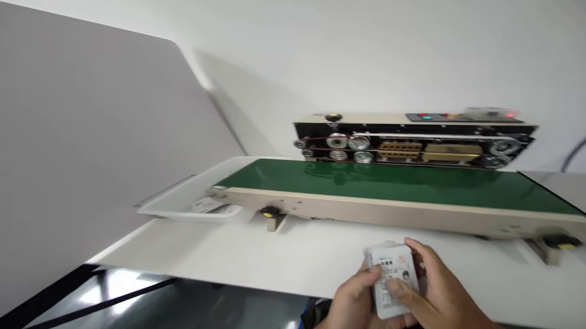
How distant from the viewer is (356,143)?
31.4 cm

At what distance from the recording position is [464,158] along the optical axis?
0.217 meters

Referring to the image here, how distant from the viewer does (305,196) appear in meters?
0.275

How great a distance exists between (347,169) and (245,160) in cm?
36.7

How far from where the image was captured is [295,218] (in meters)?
0.390

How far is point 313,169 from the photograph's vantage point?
0.433 meters

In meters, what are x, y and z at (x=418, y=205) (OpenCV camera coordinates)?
(0.189, 0.087, 0.179)

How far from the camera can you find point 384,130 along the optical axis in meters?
0.302

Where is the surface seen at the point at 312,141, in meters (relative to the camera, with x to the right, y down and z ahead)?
(0.052, -0.084, 0.423)

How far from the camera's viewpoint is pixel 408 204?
0.611ft

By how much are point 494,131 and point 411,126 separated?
174mm

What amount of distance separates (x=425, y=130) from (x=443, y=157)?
0.093 metres

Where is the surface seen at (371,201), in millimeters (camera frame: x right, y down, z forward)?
(126, 84, 221)

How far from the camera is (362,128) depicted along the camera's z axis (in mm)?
335

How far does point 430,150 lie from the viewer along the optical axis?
0.244 m
